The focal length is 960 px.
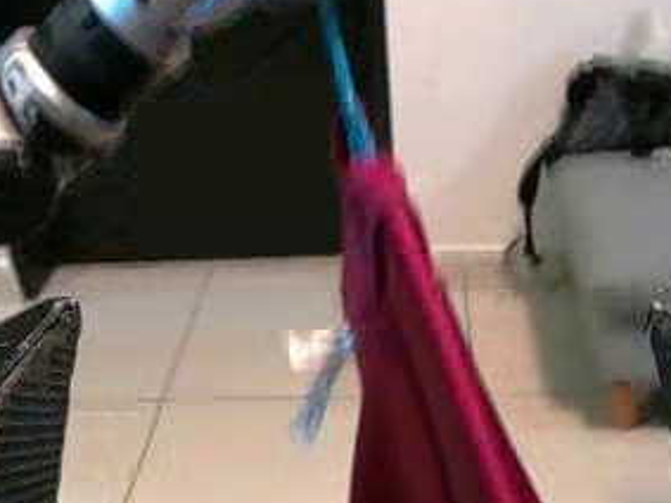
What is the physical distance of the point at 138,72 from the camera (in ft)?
1.355

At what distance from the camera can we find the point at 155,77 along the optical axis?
42.0 cm

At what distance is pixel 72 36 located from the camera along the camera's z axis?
0.406m

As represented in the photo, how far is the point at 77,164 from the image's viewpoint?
44.0cm

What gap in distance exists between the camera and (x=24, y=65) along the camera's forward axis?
1.357 feet

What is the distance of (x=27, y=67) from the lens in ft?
1.355
